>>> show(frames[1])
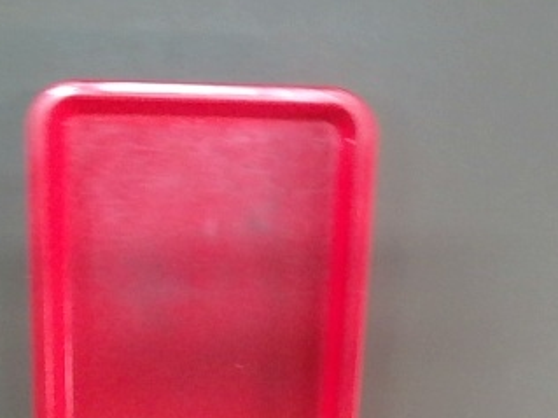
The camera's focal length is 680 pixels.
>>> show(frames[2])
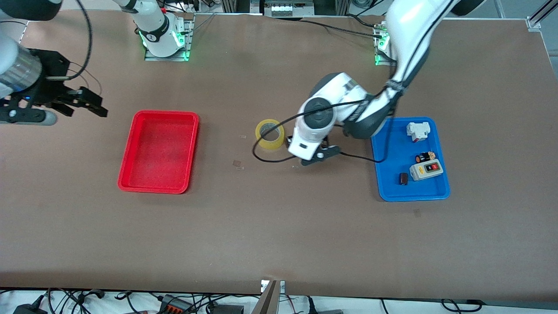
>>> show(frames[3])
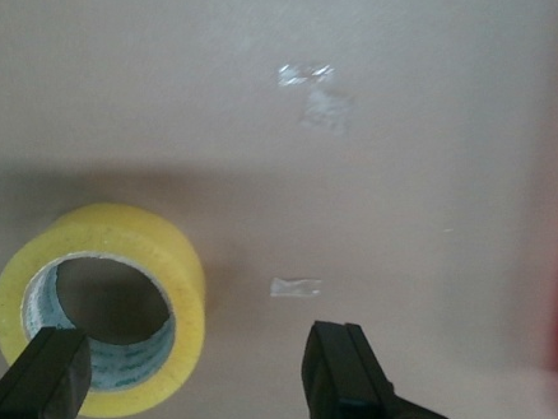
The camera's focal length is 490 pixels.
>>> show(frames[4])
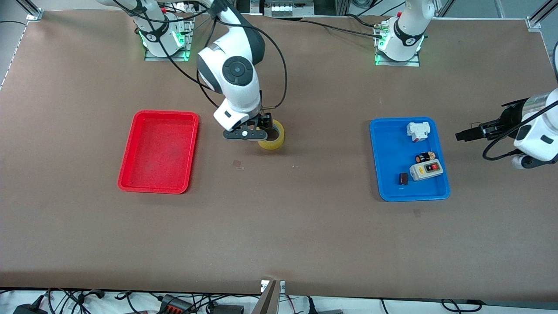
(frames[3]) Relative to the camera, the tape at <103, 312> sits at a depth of 30.2cm.
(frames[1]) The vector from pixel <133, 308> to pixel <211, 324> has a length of 6.5cm.
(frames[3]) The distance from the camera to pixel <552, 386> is 34.9cm.
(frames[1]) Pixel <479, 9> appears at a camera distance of 55.3cm.
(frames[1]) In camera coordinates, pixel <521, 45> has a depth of 55.9cm.
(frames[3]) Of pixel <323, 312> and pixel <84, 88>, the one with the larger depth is pixel <323, 312>.
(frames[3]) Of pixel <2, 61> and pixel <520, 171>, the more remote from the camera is pixel <520, 171>.
